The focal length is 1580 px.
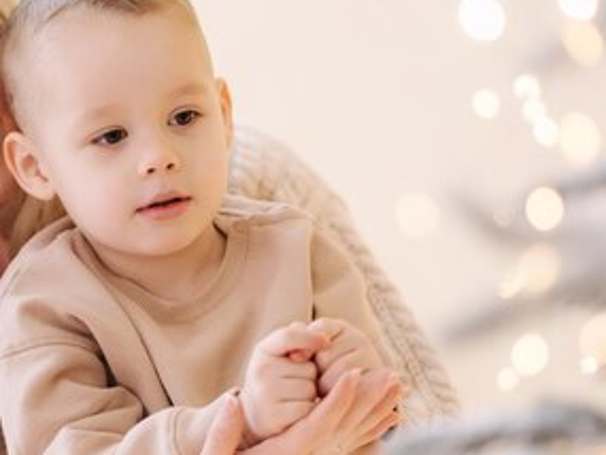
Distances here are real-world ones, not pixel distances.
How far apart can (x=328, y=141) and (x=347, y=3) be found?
0.22 meters

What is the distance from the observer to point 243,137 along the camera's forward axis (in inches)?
63.4

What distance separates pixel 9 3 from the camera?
151 centimetres

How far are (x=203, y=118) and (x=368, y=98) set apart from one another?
110 cm

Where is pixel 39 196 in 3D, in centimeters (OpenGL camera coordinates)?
(-22, 3, -131)

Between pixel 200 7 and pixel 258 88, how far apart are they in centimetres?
16

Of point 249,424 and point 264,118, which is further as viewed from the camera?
point 264,118

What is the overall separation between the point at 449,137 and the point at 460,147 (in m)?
0.02

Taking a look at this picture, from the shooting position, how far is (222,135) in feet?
4.16

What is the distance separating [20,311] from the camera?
50.7 inches

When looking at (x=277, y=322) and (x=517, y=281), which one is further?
(x=277, y=322)

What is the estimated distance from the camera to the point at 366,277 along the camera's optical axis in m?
1.50

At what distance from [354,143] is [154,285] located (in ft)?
3.62

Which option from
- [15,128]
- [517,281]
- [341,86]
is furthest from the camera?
[341,86]

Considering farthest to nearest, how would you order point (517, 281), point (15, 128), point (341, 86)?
point (341, 86) → point (15, 128) → point (517, 281)

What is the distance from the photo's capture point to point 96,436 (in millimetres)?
1209

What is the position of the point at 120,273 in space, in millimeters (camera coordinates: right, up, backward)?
(-153, -38, -1313)

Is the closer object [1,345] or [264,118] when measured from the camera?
[1,345]

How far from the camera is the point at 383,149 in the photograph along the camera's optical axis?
234 centimetres

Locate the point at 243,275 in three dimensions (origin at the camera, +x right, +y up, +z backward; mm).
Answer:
(-49, -40, -1303)

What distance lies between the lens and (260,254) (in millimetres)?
1315

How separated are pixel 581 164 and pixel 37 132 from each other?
55cm

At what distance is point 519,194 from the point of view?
771 millimetres
